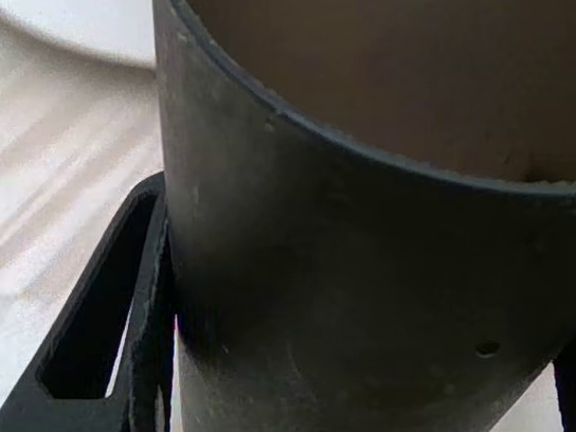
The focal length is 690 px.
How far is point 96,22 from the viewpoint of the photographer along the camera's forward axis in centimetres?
24.7

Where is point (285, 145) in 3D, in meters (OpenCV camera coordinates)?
(0.000, -0.008, 0.081)

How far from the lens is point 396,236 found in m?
0.08

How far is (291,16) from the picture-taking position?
0.15 metres

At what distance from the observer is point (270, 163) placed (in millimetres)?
85

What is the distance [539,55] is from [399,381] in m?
0.08

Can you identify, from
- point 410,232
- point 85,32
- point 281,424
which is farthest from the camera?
point 85,32

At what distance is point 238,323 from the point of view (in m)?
0.12

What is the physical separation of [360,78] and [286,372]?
8.0 cm

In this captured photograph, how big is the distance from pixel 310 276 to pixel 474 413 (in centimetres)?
4.8

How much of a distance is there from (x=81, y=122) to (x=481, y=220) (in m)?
0.22

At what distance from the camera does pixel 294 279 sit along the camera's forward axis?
0.319 feet

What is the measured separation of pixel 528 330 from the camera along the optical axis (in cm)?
10.1

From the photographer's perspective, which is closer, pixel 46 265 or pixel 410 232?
pixel 410 232

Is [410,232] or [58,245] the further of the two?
[58,245]

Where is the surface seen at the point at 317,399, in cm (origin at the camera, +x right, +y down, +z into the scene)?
(0.5, 3.2, 11.8)

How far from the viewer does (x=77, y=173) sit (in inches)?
9.86

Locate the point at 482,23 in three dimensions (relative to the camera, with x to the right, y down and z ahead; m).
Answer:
(0.044, -0.043, 0.153)

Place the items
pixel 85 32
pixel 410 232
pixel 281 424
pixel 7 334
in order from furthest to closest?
pixel 85 32 → pixel 7 334 → pixel 281 424 → pixel 410 232

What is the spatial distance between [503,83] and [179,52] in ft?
0.29

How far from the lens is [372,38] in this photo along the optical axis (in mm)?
161

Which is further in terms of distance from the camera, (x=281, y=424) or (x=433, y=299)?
(x=281, y=424)
